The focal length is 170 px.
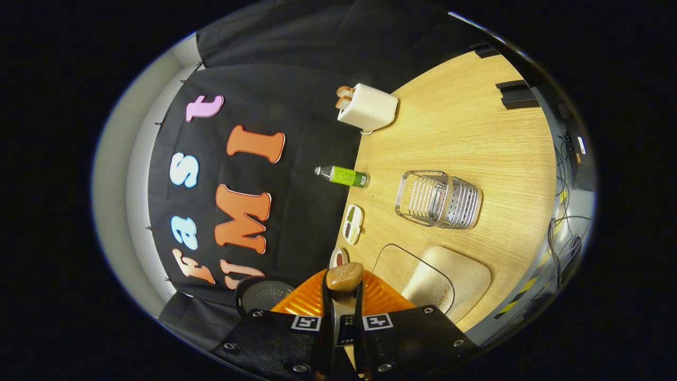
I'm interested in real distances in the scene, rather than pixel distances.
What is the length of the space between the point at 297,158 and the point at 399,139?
0.50 metres

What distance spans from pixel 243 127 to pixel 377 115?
0.65m

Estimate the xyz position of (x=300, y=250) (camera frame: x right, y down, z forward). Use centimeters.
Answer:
(-21.2, 34.7, 86.3)

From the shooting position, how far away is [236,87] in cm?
61.4

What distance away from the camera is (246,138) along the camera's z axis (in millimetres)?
702

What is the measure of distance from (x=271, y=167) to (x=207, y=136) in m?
0.44

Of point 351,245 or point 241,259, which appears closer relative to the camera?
point 351,245

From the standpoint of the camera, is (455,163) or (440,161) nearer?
(455,163)

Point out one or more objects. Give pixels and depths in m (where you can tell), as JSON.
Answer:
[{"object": "white toaster", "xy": [367, 107], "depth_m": 0.437}, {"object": "green bottle", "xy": [344, 175], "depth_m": 0.585}, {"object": "divided bean dish", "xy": [353, 224], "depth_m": 0.669}, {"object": "clear rice container", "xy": [442, 275]}, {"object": "small dish", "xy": [338, 257], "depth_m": 0.737}, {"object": "wire chopstick holder", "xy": [438, 199]}]

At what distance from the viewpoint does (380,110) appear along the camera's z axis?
44.7 centimetres

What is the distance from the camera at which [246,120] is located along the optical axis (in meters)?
0.68

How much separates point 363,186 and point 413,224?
0.990 feet

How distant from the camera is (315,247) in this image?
0.88 m

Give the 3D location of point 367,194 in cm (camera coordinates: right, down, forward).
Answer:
(10.7, 0.1, 64.1)

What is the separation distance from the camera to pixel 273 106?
2.299 ft

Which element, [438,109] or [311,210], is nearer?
[438,109]

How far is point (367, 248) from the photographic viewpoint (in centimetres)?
54.9

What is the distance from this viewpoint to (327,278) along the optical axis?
0.365 feet
